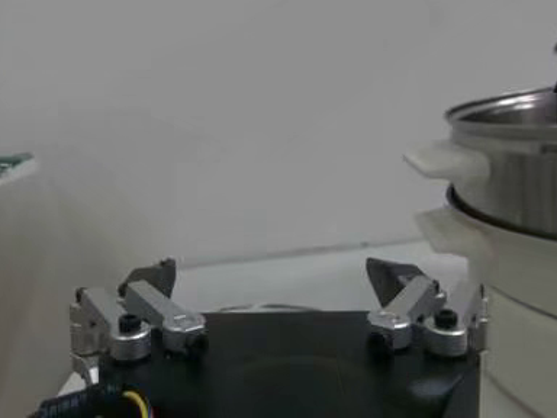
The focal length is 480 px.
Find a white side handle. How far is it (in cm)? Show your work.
Pixel: (444, 161)
Opposite edges: (408, 152), (489, 170)
Apparent size = sqrt((489 - 408)^2 + (170 - 152)^2) = 83 px
Actual size ≈ 6.6 cm
Depth = focal length * actual size / apparent size = 480 * 6.6 / 83 = 38.2 cm
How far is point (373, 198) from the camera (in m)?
0.718
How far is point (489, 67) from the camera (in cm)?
67.1
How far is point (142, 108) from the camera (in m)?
0.729
